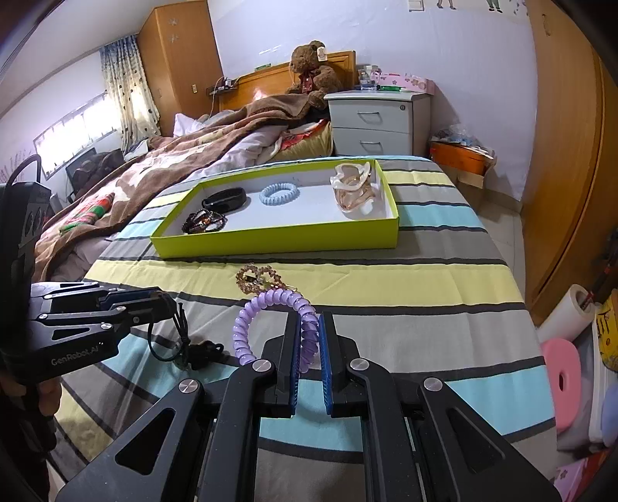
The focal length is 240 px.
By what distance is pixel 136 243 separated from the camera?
1.029 feet

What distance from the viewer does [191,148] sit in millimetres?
1111

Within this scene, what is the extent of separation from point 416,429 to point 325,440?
0.250 ft

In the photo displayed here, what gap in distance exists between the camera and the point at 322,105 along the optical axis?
98.3 centimetres

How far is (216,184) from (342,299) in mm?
284

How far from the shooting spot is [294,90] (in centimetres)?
108.6

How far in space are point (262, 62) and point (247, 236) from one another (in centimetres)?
202.3

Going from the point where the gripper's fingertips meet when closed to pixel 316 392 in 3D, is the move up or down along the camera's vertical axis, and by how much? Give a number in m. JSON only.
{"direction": "down", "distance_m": 0.046}

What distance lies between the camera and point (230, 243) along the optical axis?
229mm

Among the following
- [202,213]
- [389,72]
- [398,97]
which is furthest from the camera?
[389,72]

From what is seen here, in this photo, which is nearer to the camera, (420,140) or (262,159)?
(262,159)

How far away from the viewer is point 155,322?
0.14 meters

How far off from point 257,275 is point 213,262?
0.231ft

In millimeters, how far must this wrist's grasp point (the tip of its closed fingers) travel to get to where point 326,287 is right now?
67

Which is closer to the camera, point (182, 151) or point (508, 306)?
point (508, 306)

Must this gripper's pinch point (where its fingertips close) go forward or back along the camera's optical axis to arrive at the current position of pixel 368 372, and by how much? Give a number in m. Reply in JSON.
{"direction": "back", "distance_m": 0.056}

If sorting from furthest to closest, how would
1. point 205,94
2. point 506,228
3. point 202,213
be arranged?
point 205,94, point 506,228, point 202,213

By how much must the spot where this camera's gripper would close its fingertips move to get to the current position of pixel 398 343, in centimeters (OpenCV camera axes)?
(6.1, 2.0, 1.6)

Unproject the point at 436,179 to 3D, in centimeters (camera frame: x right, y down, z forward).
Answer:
(19.3, -11.9, 30.3)

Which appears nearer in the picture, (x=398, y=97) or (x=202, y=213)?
(x=202, y=213)

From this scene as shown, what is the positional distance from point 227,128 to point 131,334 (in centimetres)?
118.4

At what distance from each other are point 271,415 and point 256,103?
4.537 ft

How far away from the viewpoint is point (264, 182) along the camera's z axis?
0.34 meters

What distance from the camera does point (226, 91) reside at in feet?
5.55

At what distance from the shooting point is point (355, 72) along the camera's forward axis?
3.443 feet

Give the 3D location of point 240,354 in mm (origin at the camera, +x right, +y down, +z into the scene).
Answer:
(-37, 52, 121)

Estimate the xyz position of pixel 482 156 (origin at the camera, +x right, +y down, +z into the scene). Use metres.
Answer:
(0.830, -0.487, 0.823)
